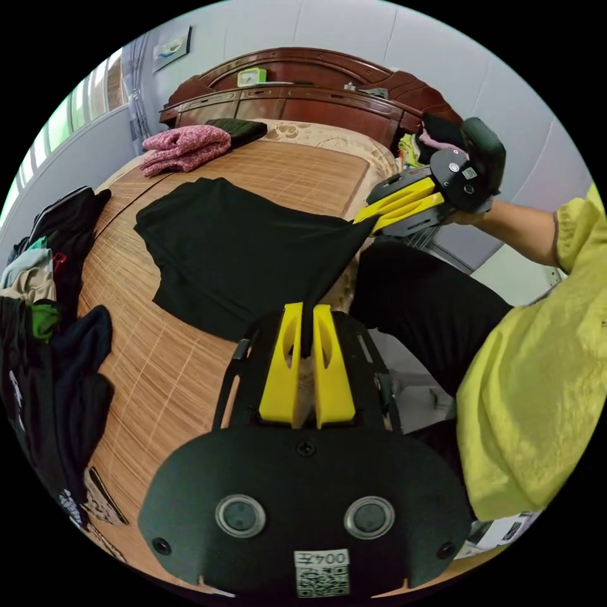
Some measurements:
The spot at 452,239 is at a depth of 137.3cm.
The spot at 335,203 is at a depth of 50.6cm.
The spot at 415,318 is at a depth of 36.1cm.
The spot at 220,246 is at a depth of 36.5cm.
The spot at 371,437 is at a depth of 4.8cm.
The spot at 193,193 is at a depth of 44.4cm.
